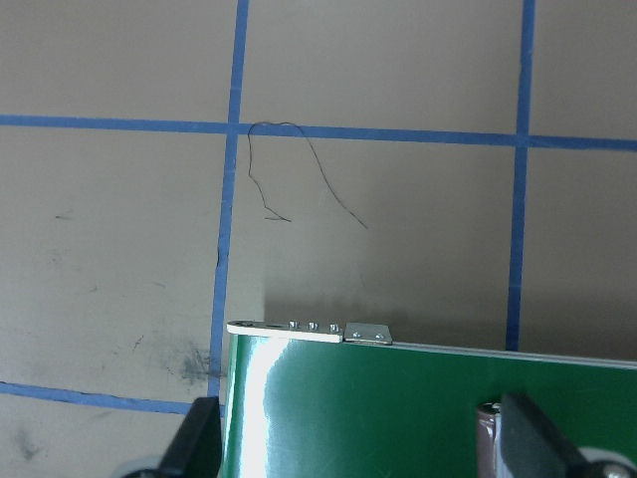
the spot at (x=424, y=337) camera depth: 37.8cm
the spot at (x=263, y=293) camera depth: 39.2cm
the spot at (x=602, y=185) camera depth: 37.1cm
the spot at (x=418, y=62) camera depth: 38.9cm
